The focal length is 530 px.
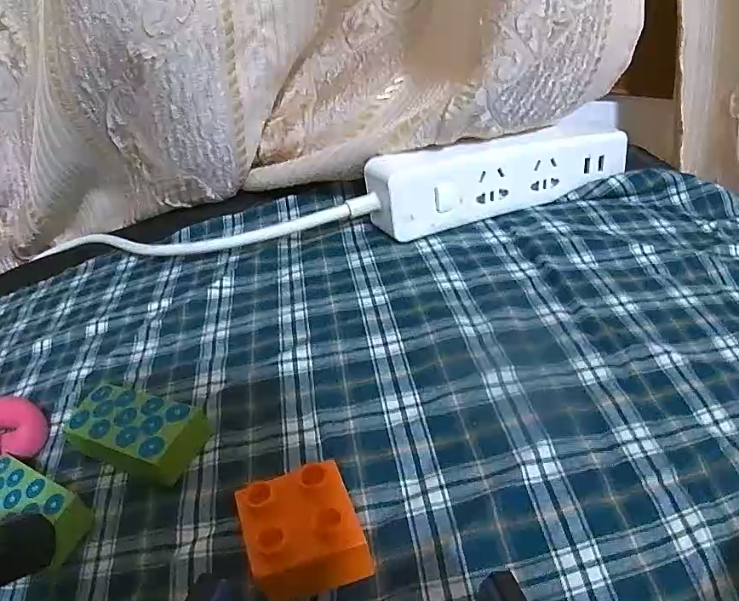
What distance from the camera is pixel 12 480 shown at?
16.2 centimetres

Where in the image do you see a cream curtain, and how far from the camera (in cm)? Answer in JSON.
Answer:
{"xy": [186, 19], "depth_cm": 24.9}

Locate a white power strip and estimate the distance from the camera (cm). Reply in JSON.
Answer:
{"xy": [497, 193], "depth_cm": 30.6}

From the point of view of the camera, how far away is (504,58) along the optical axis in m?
0.241

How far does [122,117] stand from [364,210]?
0.165 m

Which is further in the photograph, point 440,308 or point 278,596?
point 440,308

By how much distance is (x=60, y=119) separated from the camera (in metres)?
0.289

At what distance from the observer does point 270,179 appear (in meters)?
0.347

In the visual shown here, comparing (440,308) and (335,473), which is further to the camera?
(440,308)

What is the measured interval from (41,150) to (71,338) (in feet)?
0.493

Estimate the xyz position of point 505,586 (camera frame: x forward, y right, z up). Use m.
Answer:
(0.094, 0.029, -0.058)

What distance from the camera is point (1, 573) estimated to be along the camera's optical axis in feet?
0.355

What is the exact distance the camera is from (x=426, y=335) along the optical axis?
0.721 ft

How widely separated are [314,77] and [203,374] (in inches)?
9.20

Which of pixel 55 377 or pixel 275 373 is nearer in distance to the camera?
pixel 275 373

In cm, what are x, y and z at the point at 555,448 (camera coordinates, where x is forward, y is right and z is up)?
(16.1, 6.2, -4.6)

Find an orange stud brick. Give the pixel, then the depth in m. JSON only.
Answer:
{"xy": [306, 529], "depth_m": 0.127}

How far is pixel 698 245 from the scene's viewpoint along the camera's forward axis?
0.273m

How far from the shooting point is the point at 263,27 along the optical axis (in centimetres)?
28.3

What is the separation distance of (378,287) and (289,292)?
46 millimetres
